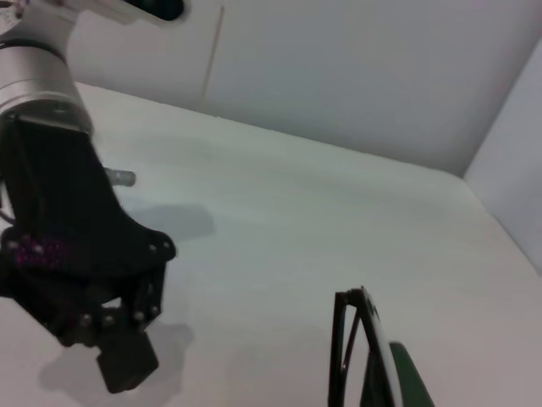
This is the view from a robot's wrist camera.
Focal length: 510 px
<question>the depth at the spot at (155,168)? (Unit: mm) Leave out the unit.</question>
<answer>502</answer>
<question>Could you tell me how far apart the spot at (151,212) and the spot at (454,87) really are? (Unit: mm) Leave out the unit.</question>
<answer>443</answer>
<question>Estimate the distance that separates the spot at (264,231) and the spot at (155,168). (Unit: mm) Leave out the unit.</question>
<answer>126</answer>
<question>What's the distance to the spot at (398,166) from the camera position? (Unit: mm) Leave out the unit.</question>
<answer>715</answer>
